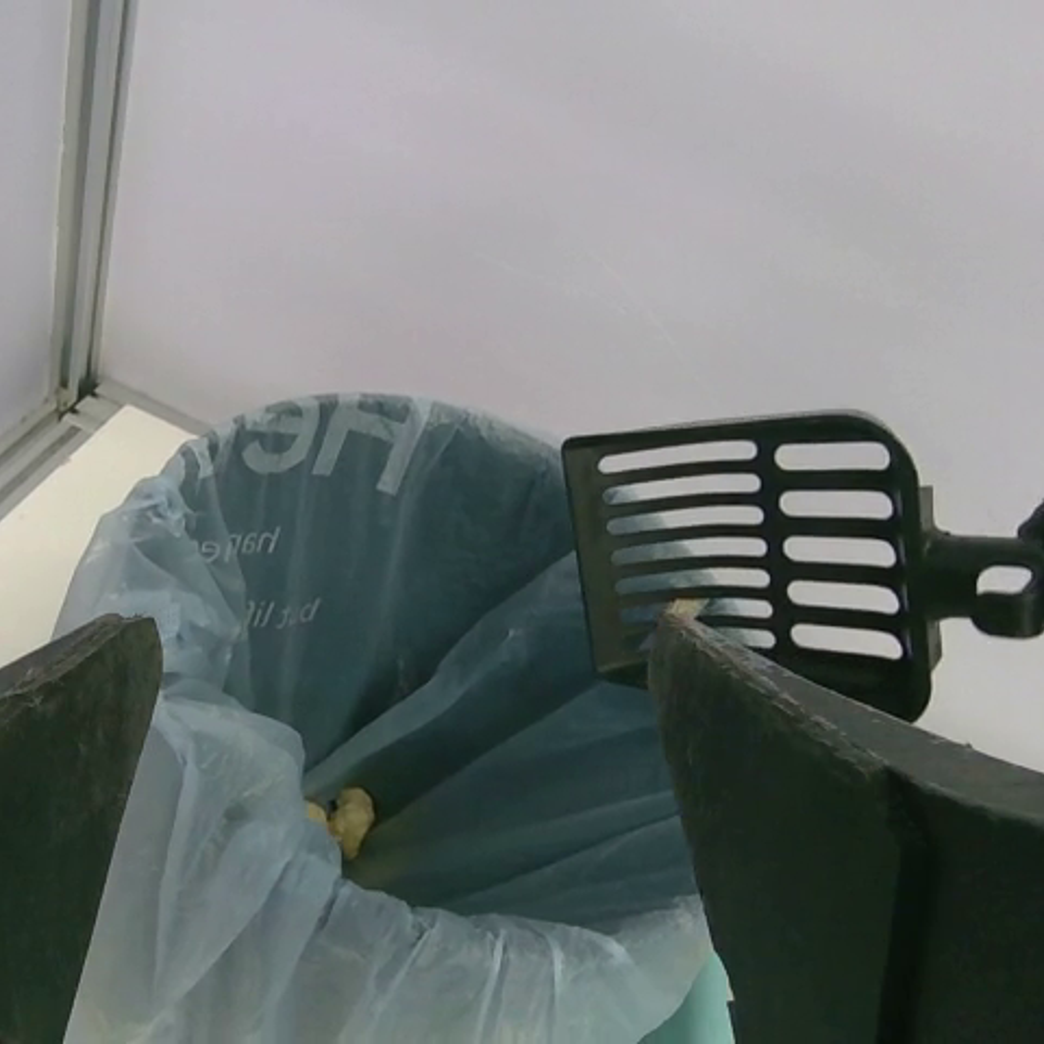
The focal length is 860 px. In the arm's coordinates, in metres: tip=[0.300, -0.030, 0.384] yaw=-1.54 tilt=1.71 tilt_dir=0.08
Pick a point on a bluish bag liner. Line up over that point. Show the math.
Bluish bag liner: pixel (349, 564)
Going straight down, the gripper lands at: (262, 872)
Error right in the picture ≈ 0.033 m
Error up in the picture ≈ 0.186 m
Picture right, in the arm's axes = (cos(yaw), sin(yaw)) = (cos(-1.54), sin(-1.54)) = (0.031, -1.000)
Picture up, in the arm's axes = (-sin(yaw), cos(yaw)) = (1.000, 0.031)
Move = error right × picture right + error up × picture up = 0.033 × (0.031, -1.000) + 0.186 × (1.000, 0.031) = (0.187, -0.027) m
New position = tip + move = (0.300, -0.030) + (0.187, -0.027) = (0.487, -0.057) m
Length of the move = √(0.187² + (-0.027)²) = 0.189 m
Lined up before the move (within 0.02 m)? 0.189 ≥ 0.02, so no
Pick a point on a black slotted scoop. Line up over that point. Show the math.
Black slotted scoop: pixel (784, 523)
Going straight down, the gripper lands at: (262, 872)
Error right in the picture ≈ 0.135 m
Error up in the picture ≈ 0.104 m
Picture right, in the arm's axes = (cos(yaw), sin(yaw)) = (cos(-1.54), sin(-1.54)) = (0.031, -1.000)
Picture up, in the arm's axes = (-sin(yaw), cos(yaw)) = (1.000, 0.031)
Move = error right × picture right + error up × picture up = 0.135 × (0.031, -1.000) + 0.104 × (1.000, 0.031) = (0.108, -0.132) m
New position = tip + move = (0.300, -0.030) + (0.108, -0.132) = (0.408, -0.162) m
Length of the move = √(0.108² + (-0.132)²) = 0.171 m
Lined up before the move (within 0.02 m)? 0.171 ≥ 0.02, so no
